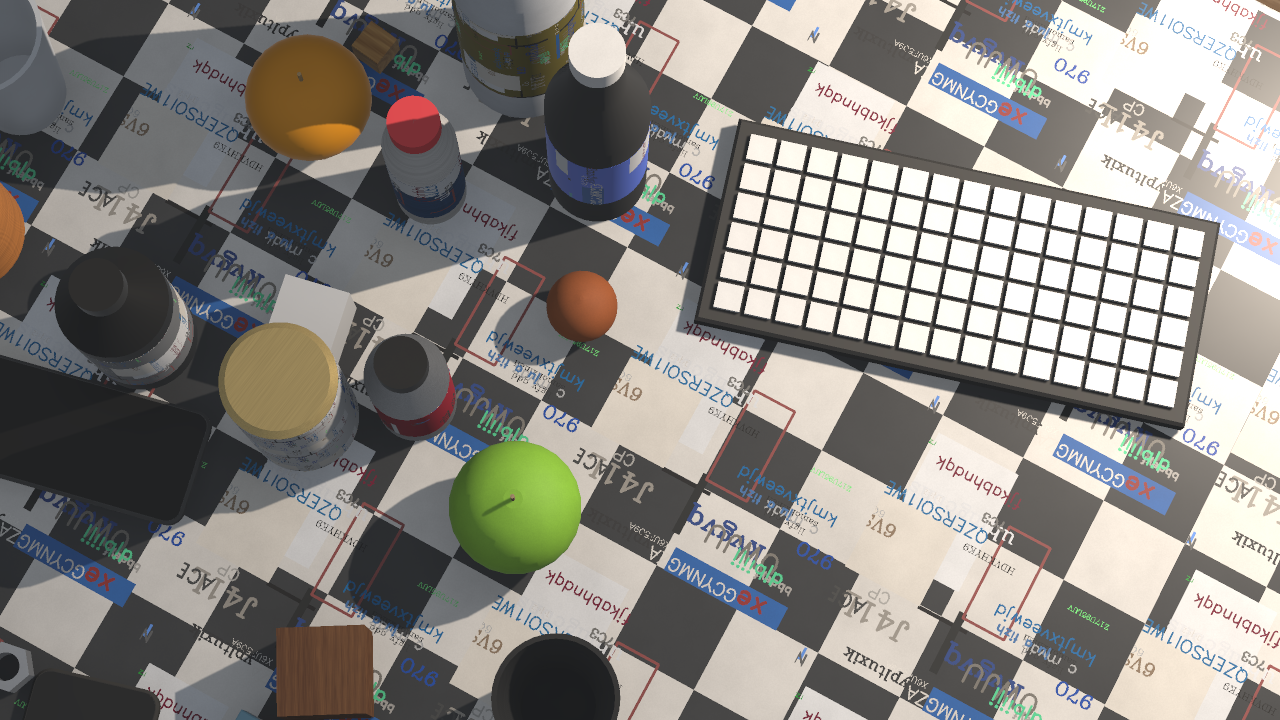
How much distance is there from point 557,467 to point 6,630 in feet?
1.121

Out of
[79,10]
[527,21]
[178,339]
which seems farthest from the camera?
[79,10]

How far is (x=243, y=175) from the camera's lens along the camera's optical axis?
1.426m

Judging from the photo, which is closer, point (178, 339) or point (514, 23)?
point (514, 23)

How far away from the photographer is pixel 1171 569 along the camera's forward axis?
1.386 m

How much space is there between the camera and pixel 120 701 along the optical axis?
135.2 centimetres

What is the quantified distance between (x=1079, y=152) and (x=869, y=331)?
0.179 meters

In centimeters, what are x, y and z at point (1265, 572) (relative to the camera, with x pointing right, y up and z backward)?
(37.4, -12.7, -138.7)

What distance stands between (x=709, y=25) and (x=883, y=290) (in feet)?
0.665

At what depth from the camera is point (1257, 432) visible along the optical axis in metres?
1.404

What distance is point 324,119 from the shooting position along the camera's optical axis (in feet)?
4.492

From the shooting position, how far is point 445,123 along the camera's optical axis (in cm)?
132.1

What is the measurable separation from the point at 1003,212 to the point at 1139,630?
264mm

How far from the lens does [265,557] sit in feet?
4.523

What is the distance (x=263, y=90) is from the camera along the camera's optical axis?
4.496 feet

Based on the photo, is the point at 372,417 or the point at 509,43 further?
the point at 372,417

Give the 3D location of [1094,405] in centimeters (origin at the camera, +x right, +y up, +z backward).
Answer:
(27.3, -2.7, -139.2)
